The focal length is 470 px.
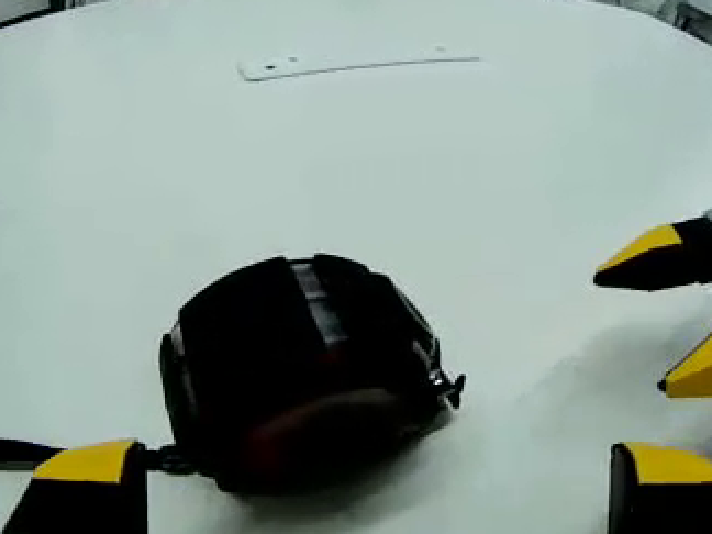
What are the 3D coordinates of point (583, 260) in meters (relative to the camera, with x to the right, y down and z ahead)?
(0.144, -0.003, 0.269)

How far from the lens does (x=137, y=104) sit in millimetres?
383

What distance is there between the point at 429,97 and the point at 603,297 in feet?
0.887

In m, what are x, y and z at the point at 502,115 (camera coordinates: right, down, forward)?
(0.140, -0.147, 0.416)

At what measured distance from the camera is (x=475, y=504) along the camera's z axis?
0.161 meters

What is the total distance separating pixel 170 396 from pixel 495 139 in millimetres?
338

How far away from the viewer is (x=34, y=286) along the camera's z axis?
0.220 meters

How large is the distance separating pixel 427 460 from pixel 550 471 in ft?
0.176

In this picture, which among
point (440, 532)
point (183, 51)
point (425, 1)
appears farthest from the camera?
point (425, 1)

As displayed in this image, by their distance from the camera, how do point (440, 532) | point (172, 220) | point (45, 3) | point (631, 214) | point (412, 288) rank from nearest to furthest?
point (440, 532), point (412, 288), point (172, 220), point (631, 214), point (45, 3)

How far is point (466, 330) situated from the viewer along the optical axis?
22.5 cm

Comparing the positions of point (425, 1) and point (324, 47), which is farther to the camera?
point (425, 1)

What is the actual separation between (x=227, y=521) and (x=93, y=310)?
0.129m

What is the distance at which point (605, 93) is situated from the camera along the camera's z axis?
1.701 feet

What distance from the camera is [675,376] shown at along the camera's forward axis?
13.1 centimetres

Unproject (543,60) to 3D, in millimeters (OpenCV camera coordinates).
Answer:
(269, -299, 585)

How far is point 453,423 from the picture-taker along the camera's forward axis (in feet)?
0.619

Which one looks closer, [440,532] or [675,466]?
[675,466]

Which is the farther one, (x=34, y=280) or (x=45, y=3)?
(x=45, y=3)

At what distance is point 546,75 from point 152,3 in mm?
697

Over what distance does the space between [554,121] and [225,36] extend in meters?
0.421

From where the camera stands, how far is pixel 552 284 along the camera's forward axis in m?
0.253

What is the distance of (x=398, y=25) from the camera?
2.049 ft
